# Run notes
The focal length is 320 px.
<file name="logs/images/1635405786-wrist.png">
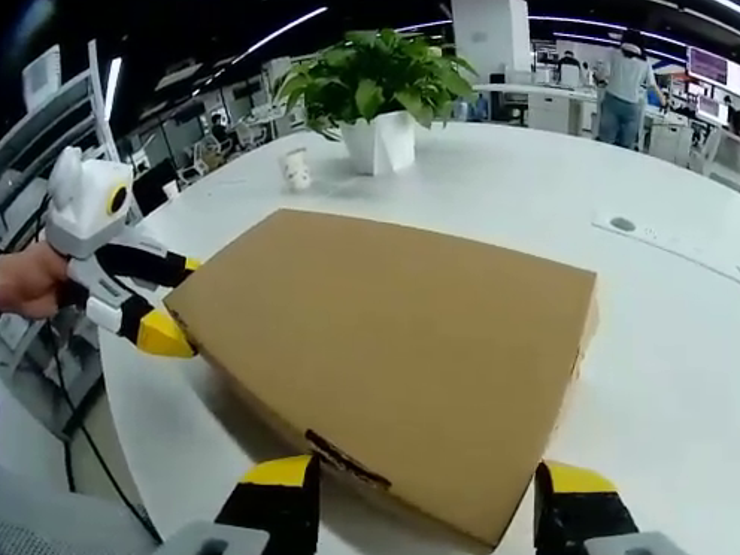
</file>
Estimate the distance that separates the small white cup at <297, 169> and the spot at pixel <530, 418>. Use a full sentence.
In the real scene, the small white cup at <297, 169> and the spot at pixel <530, 418> are separated by 653 millimeters, point to point.
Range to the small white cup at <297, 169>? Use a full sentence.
The small white cup at <297, 169> sits 637 millimeters from the camera.
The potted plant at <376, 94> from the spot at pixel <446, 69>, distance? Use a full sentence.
The real-world distance between the potted plant at <376, 94> and the spot at pixel <446, 69> is approximately 164 millimeters.
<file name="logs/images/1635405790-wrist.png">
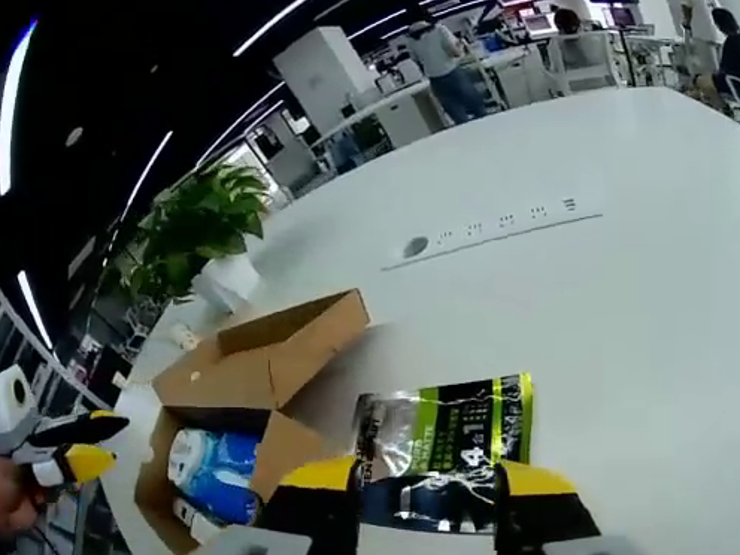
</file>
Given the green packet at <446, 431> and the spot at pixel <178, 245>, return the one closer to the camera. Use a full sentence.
Of the green packet at <446, 431> and the spot at pixel <178, 245>, the shallower in depth is the green packet at <446, 431>.
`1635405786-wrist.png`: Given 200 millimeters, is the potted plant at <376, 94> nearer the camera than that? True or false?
false
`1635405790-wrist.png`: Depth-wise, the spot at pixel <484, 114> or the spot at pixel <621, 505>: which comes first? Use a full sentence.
Between the spot at pixel <484, 114> and the spot at pixel <621, 505>, the one more in the foreground is the spot at pixel <621, 505>.
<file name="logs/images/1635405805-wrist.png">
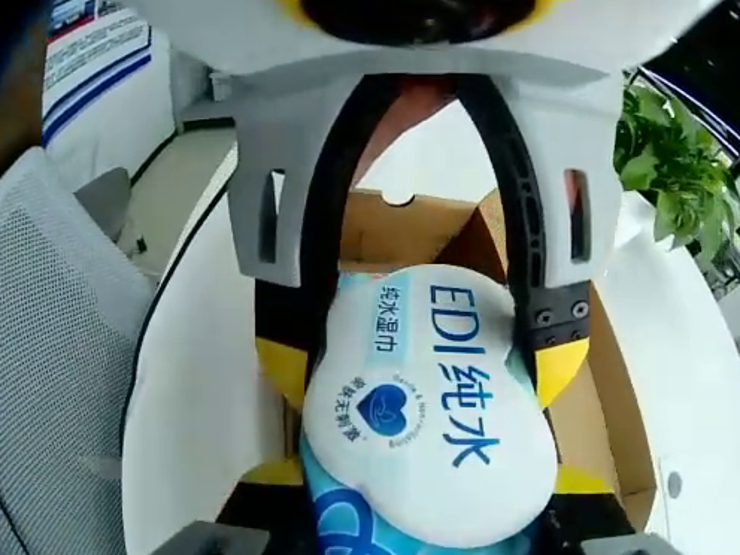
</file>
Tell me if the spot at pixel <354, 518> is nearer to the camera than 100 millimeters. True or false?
true
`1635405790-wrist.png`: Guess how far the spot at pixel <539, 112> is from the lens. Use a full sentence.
Relative to the camera, the spot at pixel <539, 112> sits at a depth of 621 millimeters.
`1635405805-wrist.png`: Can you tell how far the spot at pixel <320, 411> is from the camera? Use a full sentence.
The camera's distance to the spot at pixel <320, 411> comes out to 84 millimeters.
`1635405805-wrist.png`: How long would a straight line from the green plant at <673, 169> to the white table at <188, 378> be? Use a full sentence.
The white table at <188, 378> lies at a distance from the green plant at <673, 169> of about 636 millimeters.
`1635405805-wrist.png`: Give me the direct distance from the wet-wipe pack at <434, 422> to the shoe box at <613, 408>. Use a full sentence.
The actual distance between the wet-wipe pack at <434, 422> and the shoe box at <613, 408> is close to 274 millimeters.
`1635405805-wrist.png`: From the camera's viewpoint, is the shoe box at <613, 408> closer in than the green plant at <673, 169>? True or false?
true
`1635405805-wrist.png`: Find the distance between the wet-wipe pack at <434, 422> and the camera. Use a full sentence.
As far as I can tell, the wet-wipe pack at <434, 422> is 76 millimeters from the camera.
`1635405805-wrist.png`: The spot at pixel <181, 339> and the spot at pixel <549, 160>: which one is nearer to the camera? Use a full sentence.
Between the spot at pixel <549, 160> and the spot at pixel <181, 339>, the nearer to the camera turns out to be the spot at pixel <549, 160>.
